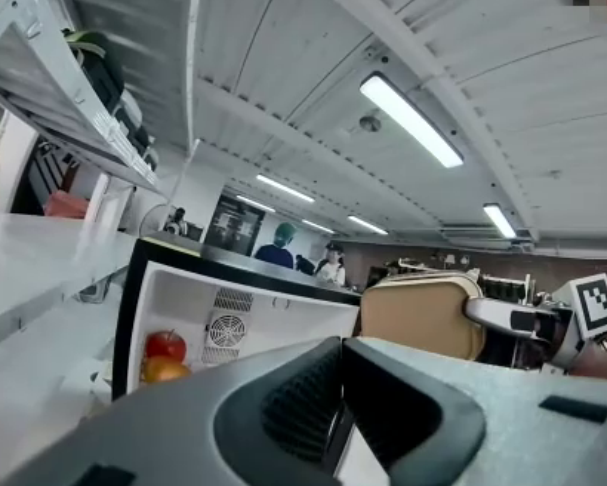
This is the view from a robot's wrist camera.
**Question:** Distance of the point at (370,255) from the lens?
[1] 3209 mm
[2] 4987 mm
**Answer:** 2

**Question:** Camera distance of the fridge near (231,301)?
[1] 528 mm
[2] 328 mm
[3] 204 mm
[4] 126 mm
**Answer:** 1

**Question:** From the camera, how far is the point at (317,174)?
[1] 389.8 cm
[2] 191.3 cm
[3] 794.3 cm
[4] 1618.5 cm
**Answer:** 1

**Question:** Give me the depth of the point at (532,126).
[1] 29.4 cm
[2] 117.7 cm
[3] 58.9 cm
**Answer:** 2

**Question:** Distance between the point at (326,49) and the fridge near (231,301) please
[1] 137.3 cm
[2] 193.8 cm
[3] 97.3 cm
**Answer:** 2

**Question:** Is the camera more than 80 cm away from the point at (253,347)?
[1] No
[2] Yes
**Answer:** 1

